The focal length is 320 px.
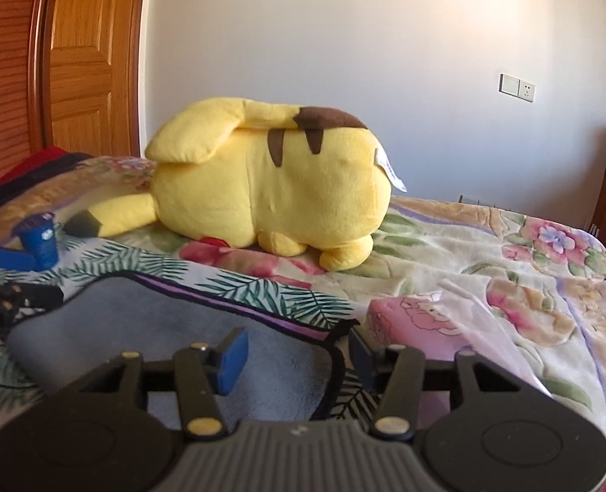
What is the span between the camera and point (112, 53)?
1.234 m

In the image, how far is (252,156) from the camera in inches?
17.74

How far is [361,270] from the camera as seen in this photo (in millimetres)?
455

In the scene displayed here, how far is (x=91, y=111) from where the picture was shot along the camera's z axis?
1.243 m

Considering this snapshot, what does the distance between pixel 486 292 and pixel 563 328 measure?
0.463 feet

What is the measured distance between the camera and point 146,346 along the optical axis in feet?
0.806

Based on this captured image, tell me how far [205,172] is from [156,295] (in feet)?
0.662

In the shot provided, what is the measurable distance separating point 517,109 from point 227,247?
1357mm

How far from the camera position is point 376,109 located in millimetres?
1291

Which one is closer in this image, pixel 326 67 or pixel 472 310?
pixel 472 310

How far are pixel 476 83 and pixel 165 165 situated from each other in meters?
1.292

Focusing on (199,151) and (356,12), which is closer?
(199,151)

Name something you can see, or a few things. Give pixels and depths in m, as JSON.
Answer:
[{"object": "pink tissue pack", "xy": [419, 320], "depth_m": 0.234}]

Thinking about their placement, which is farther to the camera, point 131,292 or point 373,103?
point 373,103

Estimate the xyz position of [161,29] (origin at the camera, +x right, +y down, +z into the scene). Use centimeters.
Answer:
(-78.6, -122.5, 135.2)

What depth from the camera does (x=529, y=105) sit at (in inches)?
41.01

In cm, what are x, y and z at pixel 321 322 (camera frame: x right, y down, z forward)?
(1.8, 7.7, 31.7)

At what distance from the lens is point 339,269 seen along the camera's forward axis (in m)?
0.455
